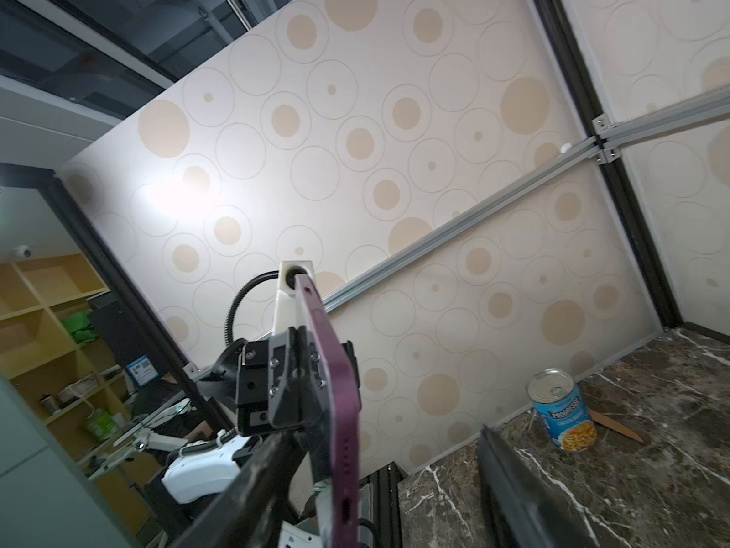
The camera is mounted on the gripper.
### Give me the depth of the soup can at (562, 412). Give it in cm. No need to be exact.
51

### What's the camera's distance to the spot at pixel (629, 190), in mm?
611

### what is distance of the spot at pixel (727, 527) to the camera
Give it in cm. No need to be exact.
35

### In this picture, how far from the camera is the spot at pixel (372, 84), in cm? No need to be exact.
62

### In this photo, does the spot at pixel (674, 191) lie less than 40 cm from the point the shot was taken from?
Nope.

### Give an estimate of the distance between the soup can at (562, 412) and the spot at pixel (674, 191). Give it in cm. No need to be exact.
43

